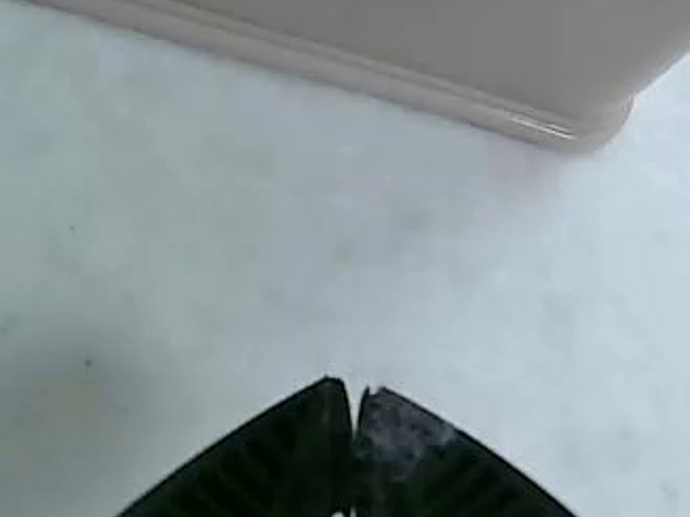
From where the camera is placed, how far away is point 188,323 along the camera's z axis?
0.179 m

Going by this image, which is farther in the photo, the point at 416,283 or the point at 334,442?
the point at 416,283

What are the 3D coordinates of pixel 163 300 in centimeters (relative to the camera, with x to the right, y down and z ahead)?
(-3.3, 0.8, 17.9)

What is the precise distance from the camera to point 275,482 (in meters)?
0.114

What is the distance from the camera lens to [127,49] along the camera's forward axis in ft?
0.646

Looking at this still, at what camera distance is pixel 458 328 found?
7.63 inches

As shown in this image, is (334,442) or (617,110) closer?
(334,442)

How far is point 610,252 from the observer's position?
21.2 centimetres

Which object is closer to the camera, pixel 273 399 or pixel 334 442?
pixel 334 442

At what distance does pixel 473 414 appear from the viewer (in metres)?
0.187

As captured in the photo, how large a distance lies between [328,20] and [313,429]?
9.5 centimetres

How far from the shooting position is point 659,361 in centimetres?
20.4

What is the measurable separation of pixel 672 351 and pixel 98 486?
123 mm

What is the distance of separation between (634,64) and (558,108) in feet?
0.078

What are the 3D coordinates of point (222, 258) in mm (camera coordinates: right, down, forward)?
(-23, 0, 186)

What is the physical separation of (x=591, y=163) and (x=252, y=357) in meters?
0.095

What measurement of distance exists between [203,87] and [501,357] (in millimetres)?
82

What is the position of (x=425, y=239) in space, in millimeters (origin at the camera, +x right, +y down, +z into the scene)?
(17, -4, 199)

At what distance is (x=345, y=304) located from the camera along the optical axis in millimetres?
189

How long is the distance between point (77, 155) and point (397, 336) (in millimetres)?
70

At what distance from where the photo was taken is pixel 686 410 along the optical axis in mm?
201
